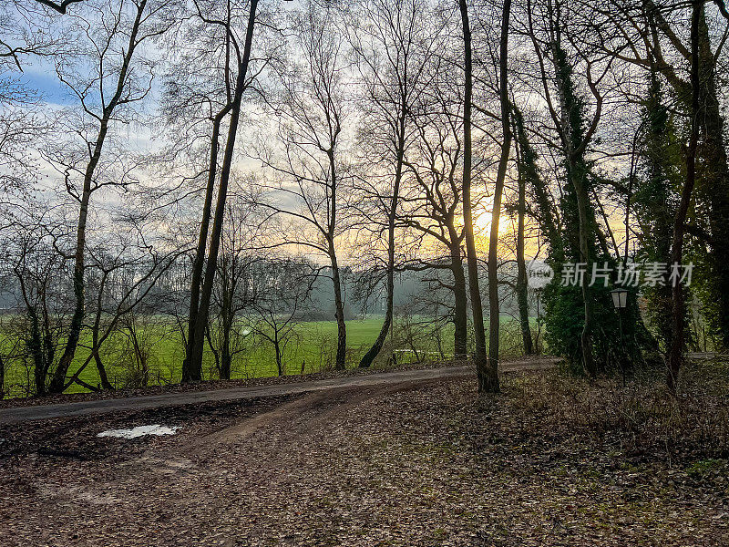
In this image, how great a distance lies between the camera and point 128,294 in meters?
14.8

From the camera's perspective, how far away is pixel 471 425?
8328 millimetres

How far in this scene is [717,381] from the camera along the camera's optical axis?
1059 centimetres

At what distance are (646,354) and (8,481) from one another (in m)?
13.7

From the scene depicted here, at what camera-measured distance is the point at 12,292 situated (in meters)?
12.1

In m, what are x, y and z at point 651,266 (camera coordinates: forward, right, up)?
(14.52, 8.29, 0.20)

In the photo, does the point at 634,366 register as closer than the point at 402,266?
Yes

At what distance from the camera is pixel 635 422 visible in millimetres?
7109

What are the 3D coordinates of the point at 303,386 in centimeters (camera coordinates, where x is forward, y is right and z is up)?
(1311, -158, -293)

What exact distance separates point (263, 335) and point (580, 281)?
12510 millimetres

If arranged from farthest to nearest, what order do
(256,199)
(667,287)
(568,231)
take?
(256,199) > (667,287) > (568,231)

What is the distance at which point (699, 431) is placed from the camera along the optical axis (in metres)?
6.61

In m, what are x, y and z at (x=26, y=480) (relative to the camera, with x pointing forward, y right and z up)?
(6.20, -4.15, -2.55)

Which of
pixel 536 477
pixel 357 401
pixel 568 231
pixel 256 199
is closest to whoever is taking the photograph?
pixel 536 477

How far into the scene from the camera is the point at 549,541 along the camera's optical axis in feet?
14.1

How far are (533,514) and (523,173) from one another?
11.4 meters

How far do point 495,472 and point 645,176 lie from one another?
1200 centimetres

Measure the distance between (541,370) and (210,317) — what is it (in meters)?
12.2

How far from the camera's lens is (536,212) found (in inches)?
590

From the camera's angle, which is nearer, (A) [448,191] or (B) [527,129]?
(B) [527,129]

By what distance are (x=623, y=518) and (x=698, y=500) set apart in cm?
90

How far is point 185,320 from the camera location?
55.4 ft

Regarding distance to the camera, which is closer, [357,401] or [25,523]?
[25,523]
